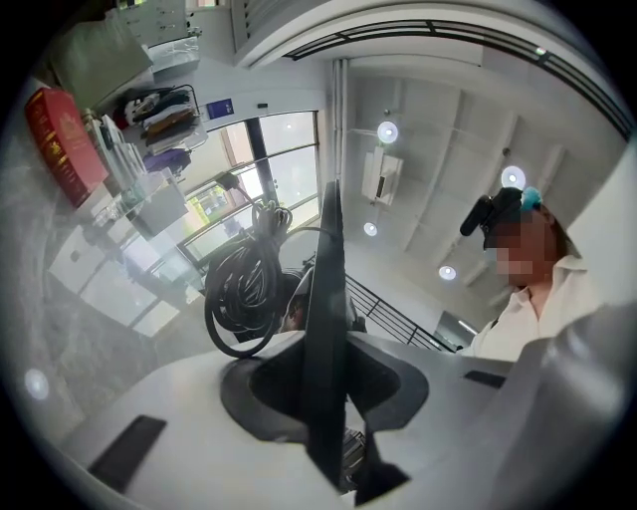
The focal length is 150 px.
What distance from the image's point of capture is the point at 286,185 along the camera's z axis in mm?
4130

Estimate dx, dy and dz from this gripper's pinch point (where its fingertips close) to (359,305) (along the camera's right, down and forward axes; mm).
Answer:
(1314, 1548, 4819)

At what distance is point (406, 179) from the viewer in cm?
432.7

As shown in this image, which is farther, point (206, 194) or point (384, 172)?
point (384, 172)

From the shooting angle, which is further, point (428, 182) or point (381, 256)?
point (381, 256)

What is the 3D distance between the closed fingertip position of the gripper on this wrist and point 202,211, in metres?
3.907

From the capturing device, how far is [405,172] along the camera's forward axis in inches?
165.54

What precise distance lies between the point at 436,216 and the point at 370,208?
2471 mm

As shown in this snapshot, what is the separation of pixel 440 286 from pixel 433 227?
2518 mm

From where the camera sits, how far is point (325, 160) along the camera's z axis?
426.2 centimetres

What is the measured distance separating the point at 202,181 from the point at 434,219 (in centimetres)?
671.6

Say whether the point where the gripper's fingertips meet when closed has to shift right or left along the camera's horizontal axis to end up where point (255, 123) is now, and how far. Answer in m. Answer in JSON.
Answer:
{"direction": "left", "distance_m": 1.449}

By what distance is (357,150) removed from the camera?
4.508 meters

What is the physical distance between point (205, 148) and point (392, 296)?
6762mm

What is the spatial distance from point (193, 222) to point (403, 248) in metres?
7.159

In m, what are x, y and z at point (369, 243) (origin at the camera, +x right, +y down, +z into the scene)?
(2.266, -0.686, 6.799)

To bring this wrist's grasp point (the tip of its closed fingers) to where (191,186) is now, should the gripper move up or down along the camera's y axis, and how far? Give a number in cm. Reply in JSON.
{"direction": "up", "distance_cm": 149.3}

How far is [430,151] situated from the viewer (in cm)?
327.9

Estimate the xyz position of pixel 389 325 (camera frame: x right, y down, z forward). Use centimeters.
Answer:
(223.6, 218.0, 443.9)

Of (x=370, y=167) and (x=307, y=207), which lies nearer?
(x=370, y=167)

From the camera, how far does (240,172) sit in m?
2.998

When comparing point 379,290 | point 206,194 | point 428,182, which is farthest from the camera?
point 379,290

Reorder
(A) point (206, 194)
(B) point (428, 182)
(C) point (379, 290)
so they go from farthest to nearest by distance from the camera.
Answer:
(C) point (379, 290)
(B) point (428, 182)
(A) point (206, 194)

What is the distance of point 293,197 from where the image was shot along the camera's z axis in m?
4.566

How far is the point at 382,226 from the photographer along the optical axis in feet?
19.933

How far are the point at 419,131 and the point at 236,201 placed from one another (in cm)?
538.2

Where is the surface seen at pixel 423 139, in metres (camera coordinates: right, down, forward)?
(2.957, -3.421, 3.188)
